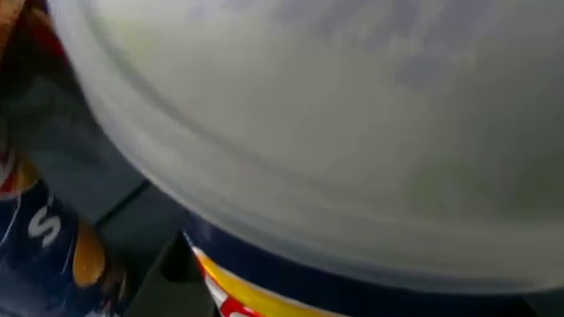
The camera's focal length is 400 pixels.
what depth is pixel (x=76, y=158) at The depth of pixel (x=76, y=158) is 12.6 inches.
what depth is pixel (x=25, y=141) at The depth of pixel (x=25, y=141) is 13.1 inches.
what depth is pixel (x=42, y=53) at The depth of pixel (x=42, y=53) is 15.6 inches.
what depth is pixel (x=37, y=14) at The depth of pixel (x=37, y=14) is 14.4 inches.
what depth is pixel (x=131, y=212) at The depth of pixel (x=131, y=212) is 11.4 inches.
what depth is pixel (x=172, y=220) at The depth of pixel (x=172, y=220) is 11.2 inches.
